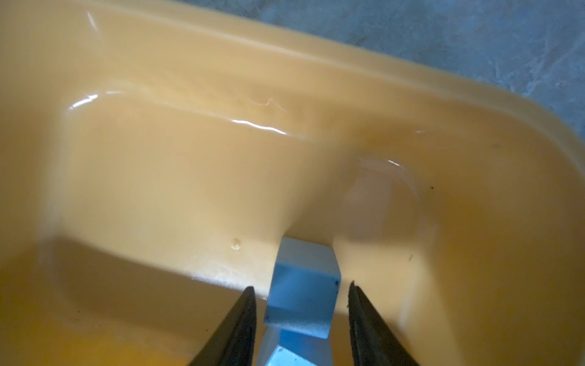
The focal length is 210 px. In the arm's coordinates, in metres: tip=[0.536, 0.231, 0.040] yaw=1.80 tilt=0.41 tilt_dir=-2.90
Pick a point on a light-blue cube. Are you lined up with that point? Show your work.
Light-blue cube: at (307, 275)
Spot straight below the gripper: (298, 298)
Gap right in the picture ~ 0.004 m
Gap up in the picture ~ 0.013 m
Picture right, in the arm's axes = (cos(yaw), sin(yaw)) = (cos(1.80), sin(1.80)) = (-0.227, 0.974)
Picture up, in the arm's axes = (-sin(yaw), cos(yaw)) = (-0.974, -0.227)
Move = gap right * picture right + gap up * picture up = 0.004 * (-0.227, 0.974) + 0.013 * (-0.974, -0.227) = (-0.014, 0.001) m
New position = tip + move = (0.536, 0.231) + (-0.014, 0.001) = (0.522, 0.232) m
Distance to move = sqrt((-0.014)**2 + 0.001**2) = 0.014 m
Lined up (within 0.02 m)? 0.014 < 0.02, so yes
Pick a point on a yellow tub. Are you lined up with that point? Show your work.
Yellow tub: at (198, 132)
Spot straight below the gripper: (298, 298)
Gap right in the picture ~ -0.058 m
Gap up in the picture ~ 0.074 m
Picture right, in the arm's axes = (cos(yaw), sin(yaw)) = (cos(1.80), sin(1.80)) = (-0.227, 0.974)
Picture up, in the arm's axes = (-sin(yaw), cos(yaw)) = (-0.974, -0.227)
Move = gap right * picture right + gap up * picture up = -0.058 * (-0.227, 0.974) + 0.074 * (-0.974, -0.227) = (-0.059, -0.073) m
New position = tip + move = (0.536, 0.231) + (-0.059, -0.073) = (0.477, 0.158) m
Distance to move = sqrt((-0.059)**2 + (-0.073)**2) = 0.094 m
Lined up (within 0.02 m)? 0.094 >= 0.02, so no
